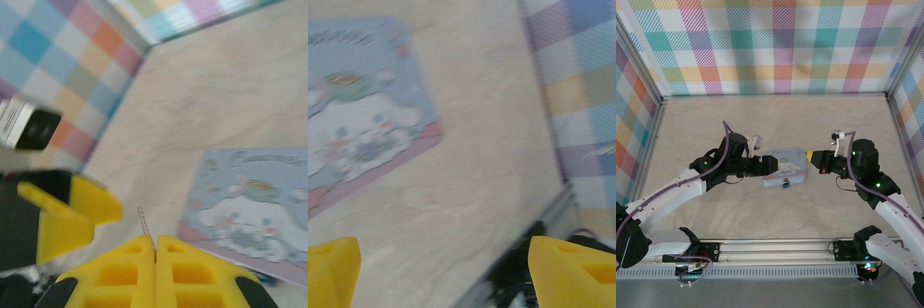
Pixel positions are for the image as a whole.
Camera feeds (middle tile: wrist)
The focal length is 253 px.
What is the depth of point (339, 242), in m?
0.084
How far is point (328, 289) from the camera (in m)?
0.070
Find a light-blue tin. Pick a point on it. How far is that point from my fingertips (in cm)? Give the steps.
Where the fingertips would meet: at (444, 250), depth ≈ 9.3 cm
Light-blue tin: at (337, 115), depth ≈ 18.9 cm
Ahead = object depth - fingertip depth = 18.9 - 9.3 = 9.6 cm
Right of the fingertips ≈ -8.0 cm
Down from the fingertips ≈ -6.5 cm
Distance = sqrt(ahead^2 + right^2 + down^2) = sqrt(9.6^2 + (-8.0)^2 + (-6.5)^2) = 14.1 cm
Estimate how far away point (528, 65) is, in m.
0.582
